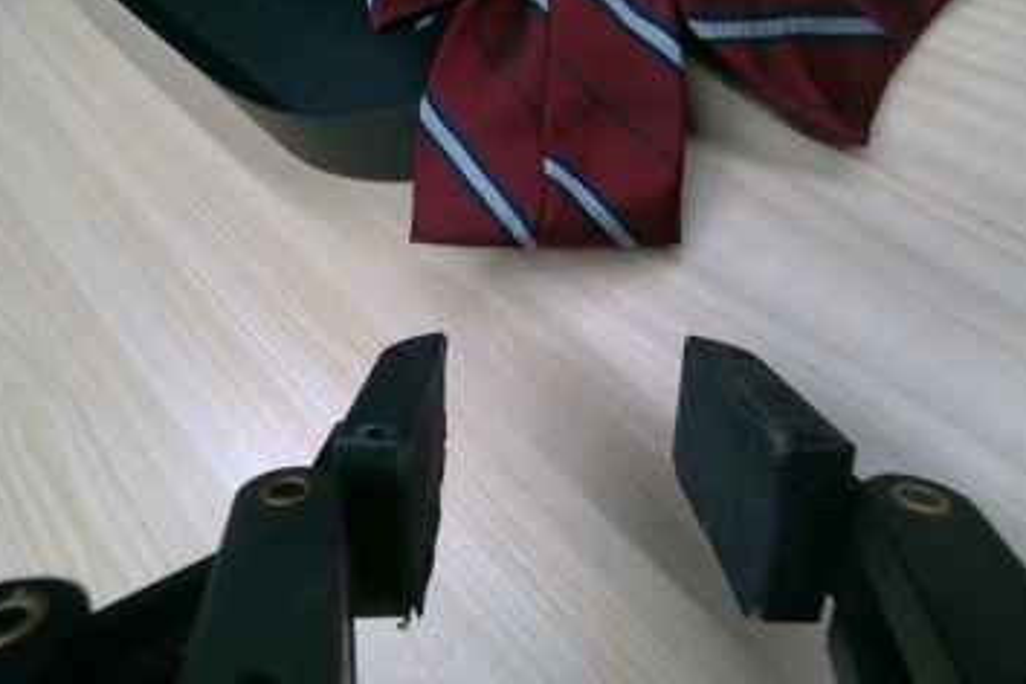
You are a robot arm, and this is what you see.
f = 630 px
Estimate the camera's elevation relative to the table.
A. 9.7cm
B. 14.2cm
B
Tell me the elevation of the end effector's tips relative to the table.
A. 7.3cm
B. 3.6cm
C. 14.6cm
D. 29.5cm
B
